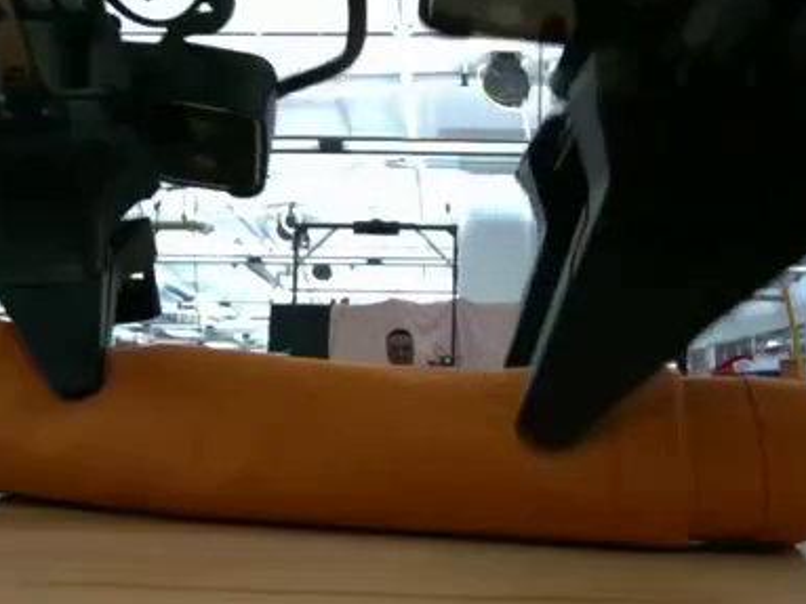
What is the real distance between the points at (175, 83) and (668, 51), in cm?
16.9
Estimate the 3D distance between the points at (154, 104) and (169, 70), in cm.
1.3
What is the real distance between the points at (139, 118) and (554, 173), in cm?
15.3
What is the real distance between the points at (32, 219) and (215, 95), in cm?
7.5
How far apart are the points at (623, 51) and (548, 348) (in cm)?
6.1
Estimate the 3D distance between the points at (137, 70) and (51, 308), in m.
0.093
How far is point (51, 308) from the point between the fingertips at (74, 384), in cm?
2.3
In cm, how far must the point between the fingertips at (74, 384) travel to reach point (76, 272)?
3.3
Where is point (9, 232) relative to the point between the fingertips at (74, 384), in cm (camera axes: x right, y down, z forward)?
-2.1, -4.5, 0.3
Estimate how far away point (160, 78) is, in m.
0.240
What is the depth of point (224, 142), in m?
0.260
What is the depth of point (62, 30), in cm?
24.1
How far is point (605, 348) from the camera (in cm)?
14.9
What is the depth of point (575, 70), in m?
0.203
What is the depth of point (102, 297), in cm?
22.2
